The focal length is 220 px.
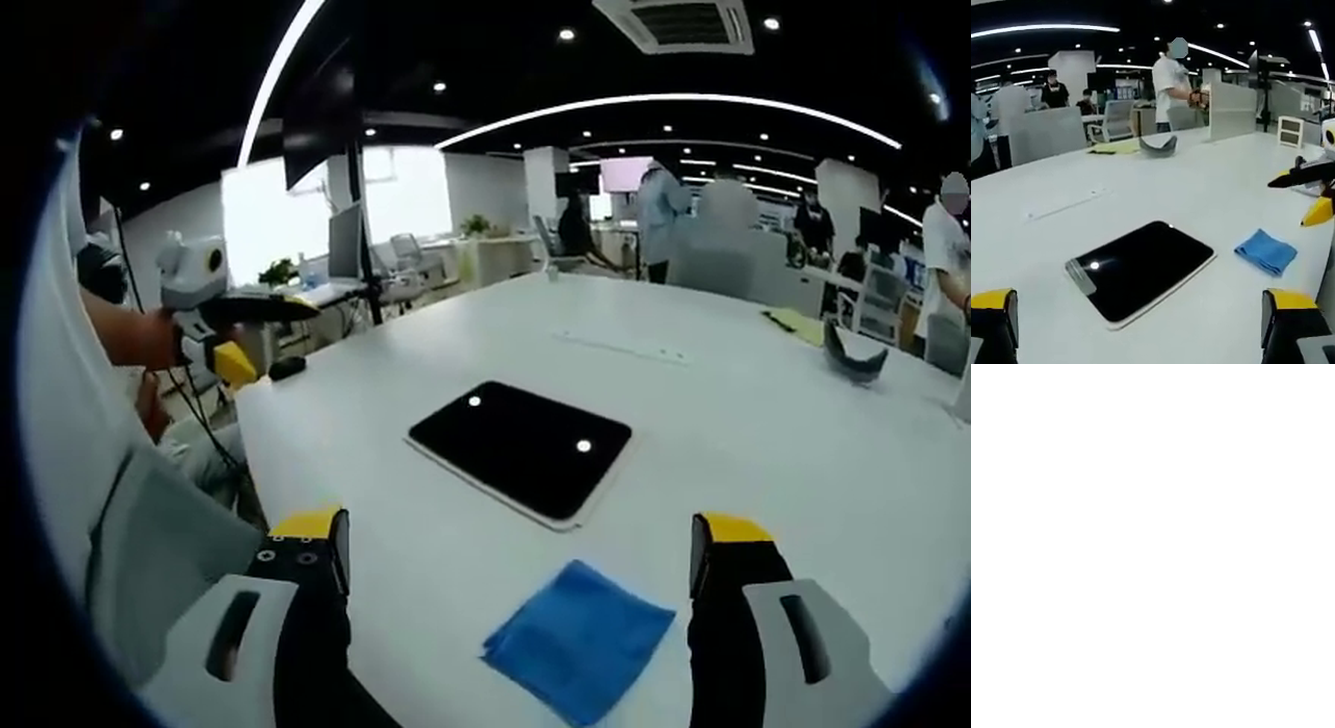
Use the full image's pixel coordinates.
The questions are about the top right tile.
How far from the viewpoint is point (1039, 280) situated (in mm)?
311

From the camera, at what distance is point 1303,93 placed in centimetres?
502.6

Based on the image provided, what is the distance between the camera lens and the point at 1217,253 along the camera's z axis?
0.383m

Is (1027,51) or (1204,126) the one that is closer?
(1204,126)

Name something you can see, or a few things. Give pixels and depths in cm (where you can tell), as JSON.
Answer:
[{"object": "dark mirror", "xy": [1139, 269]}, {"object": "white table", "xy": [1204, 191], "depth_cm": 63.3}]

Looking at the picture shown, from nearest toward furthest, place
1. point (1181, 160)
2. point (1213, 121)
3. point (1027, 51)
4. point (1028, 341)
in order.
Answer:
point (1028, 341)
point (1181, 160)
point (1213, 121)
point (1027, 51)

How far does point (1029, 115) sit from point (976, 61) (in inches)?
213.04

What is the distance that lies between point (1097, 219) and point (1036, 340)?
31.7 centimetres

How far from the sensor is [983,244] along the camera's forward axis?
1.257 ft

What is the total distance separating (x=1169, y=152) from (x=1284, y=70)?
6.421 metres

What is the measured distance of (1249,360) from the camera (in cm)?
18.4

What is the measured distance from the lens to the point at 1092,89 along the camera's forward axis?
13.085 ft

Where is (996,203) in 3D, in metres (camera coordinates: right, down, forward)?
(-0.503, 0.062, 0.579)

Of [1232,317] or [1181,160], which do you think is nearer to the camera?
[1232,317]

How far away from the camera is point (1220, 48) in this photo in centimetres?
497.4

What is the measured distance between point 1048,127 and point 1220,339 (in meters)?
1.273

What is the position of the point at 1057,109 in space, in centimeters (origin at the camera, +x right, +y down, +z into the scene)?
(-56.0, -44.2, 118.3)

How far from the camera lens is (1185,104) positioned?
1.787 metres
